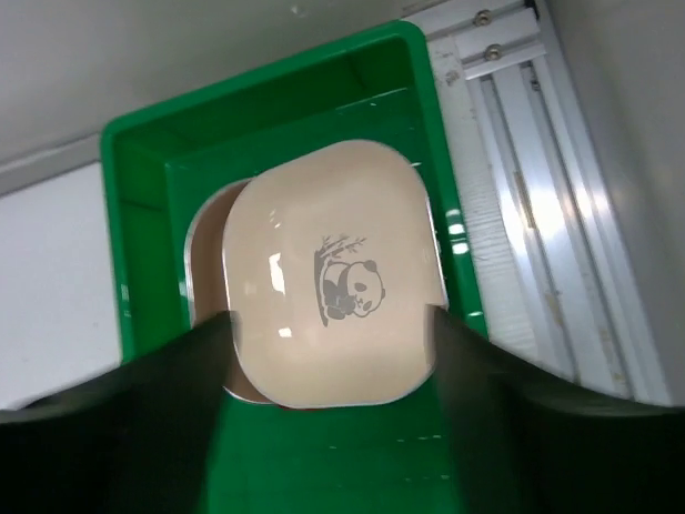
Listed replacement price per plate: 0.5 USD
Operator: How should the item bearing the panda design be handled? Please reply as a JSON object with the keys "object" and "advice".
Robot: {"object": "item with panda design", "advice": "Grip it gently by its edges, keep it steady while lifting, and avoid knocking it against the item beneath or the container walls."}
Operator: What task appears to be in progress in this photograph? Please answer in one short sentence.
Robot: The gripper appears to be picking up or placing a plate in a green bin.
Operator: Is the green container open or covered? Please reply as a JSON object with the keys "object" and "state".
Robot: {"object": "green container", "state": "open"}
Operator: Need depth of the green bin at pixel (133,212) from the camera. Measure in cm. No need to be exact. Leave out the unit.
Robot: 33
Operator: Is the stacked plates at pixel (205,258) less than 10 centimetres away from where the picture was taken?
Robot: No.
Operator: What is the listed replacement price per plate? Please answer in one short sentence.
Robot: The listed replacement price is 0.5 USD per plate.
